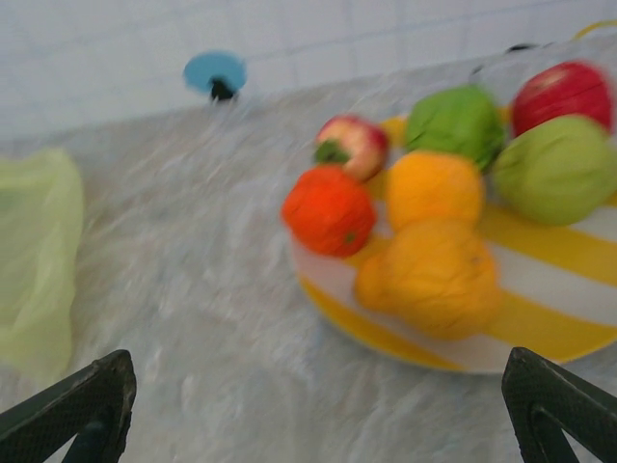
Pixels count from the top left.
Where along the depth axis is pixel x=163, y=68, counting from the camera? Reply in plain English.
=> The z-distance from the camera to pixel x=163, y=68 is 20 inches.
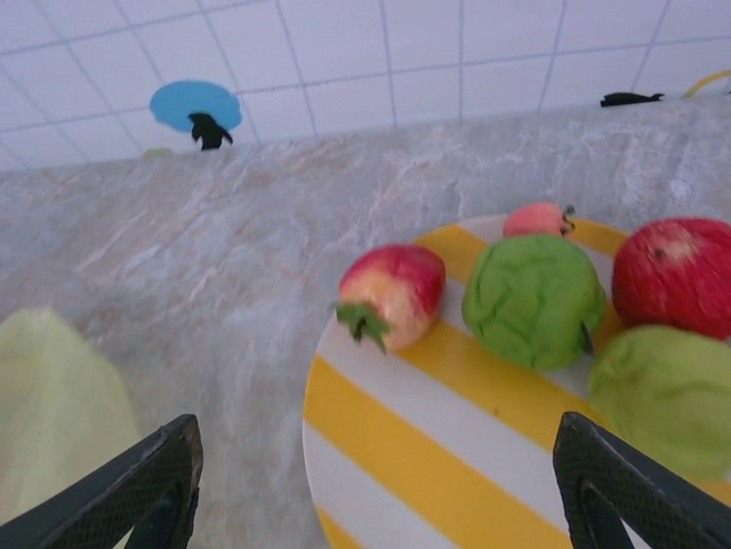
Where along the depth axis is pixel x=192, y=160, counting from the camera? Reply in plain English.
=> The z-distance from the camera to pixel x=192, y=160 is 17 inches.
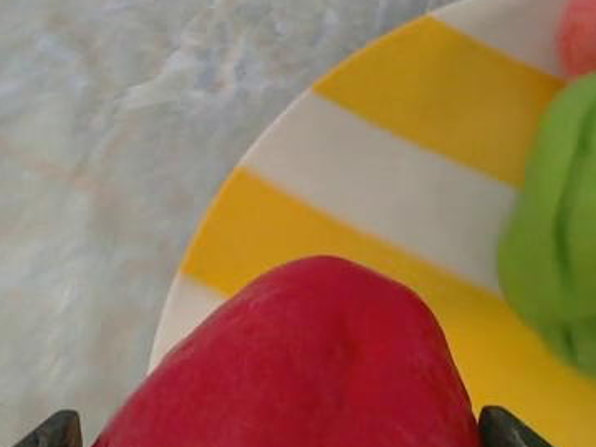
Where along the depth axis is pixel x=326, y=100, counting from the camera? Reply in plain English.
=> The z-distance from the camera to pixel x=326, y=100 is 7 inches.
